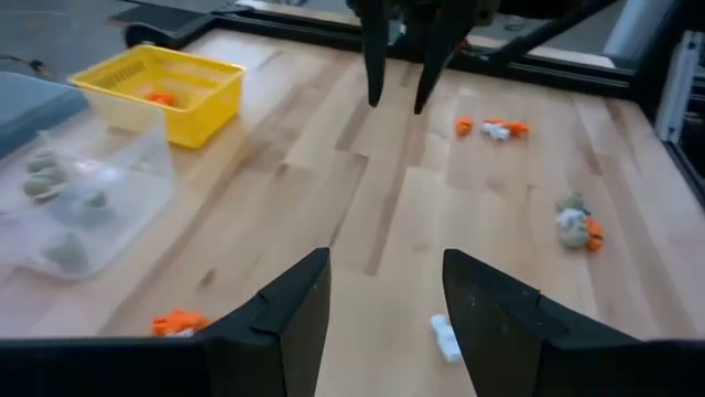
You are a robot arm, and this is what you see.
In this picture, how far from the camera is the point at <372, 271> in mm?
297
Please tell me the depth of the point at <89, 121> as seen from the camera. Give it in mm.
413
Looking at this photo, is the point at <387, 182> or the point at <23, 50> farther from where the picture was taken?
point at <23, 50>
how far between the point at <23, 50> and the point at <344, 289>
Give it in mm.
3313
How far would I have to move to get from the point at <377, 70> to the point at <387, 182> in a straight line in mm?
180
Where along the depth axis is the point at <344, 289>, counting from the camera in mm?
283
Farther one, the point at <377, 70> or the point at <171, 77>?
point at <171, 77>
